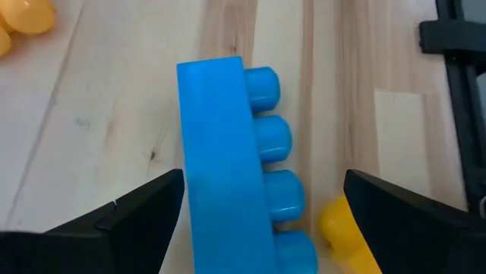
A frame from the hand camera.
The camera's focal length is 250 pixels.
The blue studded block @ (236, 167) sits 2 cm from the gripper's fingertips.
